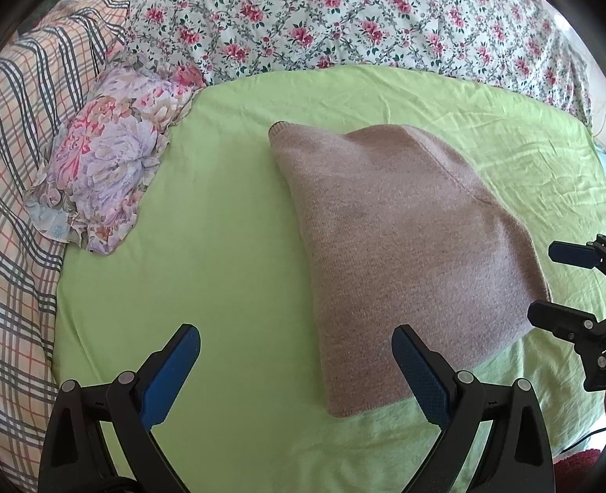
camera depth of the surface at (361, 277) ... 16.0 cm
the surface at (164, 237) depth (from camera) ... 28.0 cm
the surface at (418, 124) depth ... 33.0 cm
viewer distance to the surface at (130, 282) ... 24.9 cm
